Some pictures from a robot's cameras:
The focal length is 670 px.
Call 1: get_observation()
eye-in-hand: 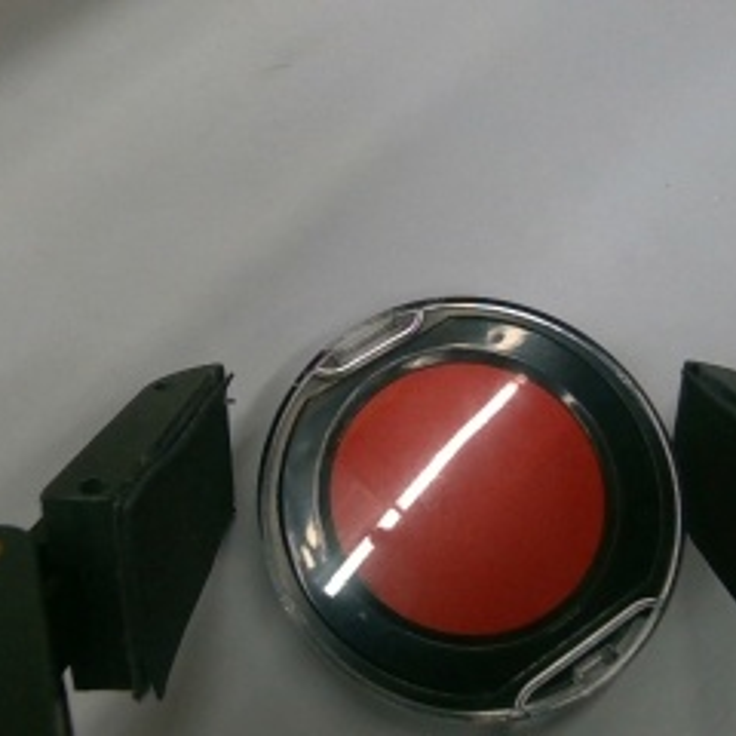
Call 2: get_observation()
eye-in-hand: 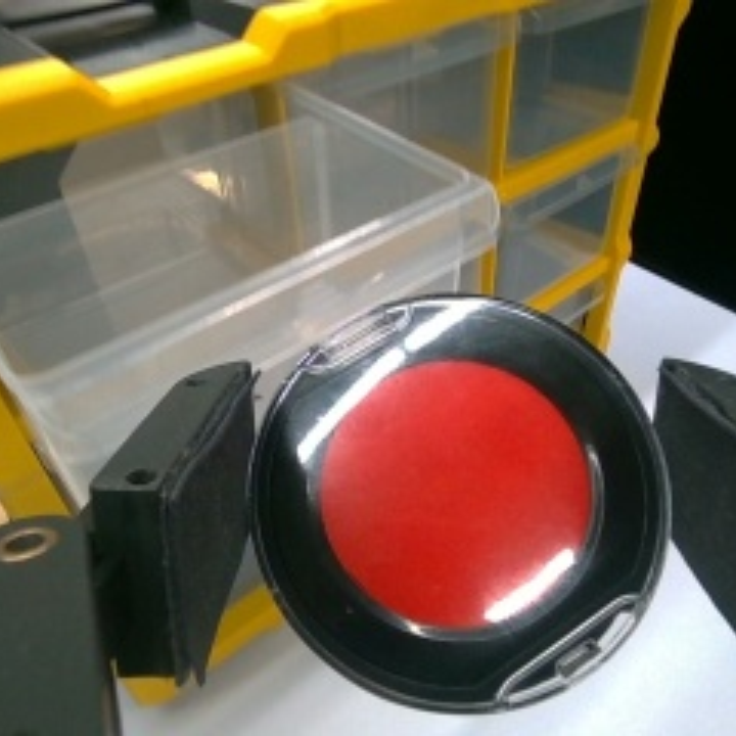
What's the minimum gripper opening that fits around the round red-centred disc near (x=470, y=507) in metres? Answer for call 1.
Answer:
0.040 m
